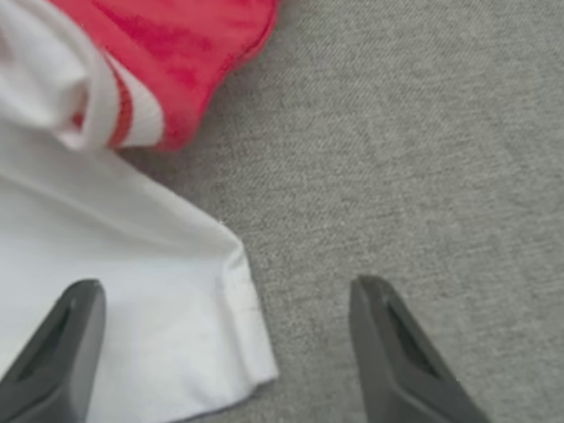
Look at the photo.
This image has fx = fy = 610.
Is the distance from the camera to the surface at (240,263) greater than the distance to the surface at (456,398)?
yep
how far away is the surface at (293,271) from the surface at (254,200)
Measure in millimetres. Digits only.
16
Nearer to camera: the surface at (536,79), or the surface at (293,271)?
surface at (293,271)
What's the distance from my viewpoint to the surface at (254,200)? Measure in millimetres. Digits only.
115
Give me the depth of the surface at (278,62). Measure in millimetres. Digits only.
135
